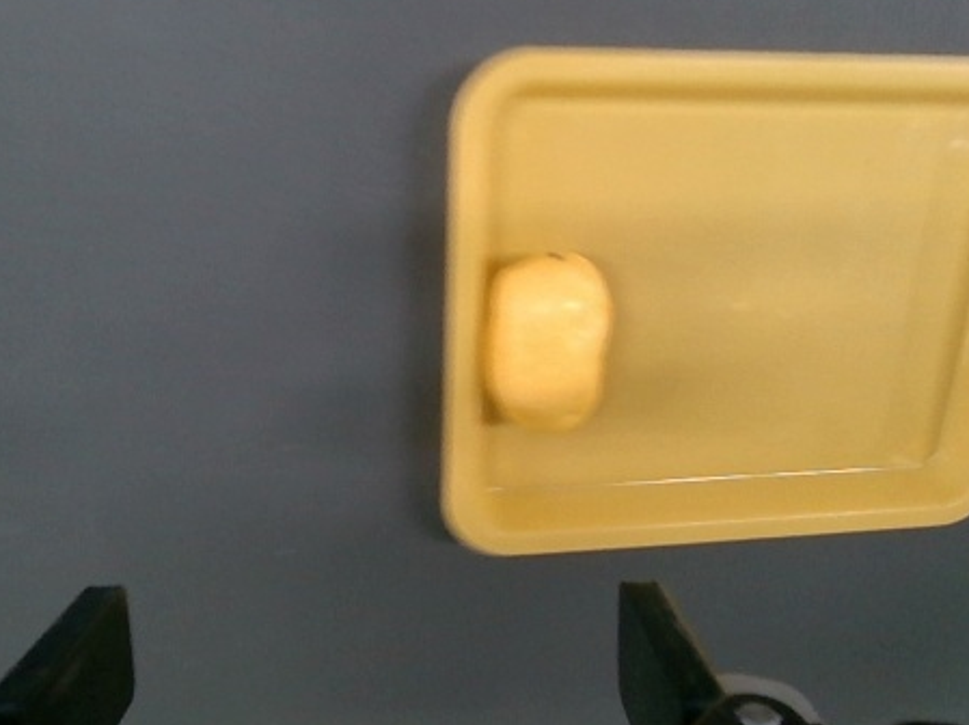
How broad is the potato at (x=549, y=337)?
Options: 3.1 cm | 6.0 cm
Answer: 6.0 cm
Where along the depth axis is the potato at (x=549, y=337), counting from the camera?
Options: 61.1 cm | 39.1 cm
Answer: 39.1 cm
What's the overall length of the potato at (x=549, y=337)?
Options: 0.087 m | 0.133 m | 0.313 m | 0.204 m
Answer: 0.087 m
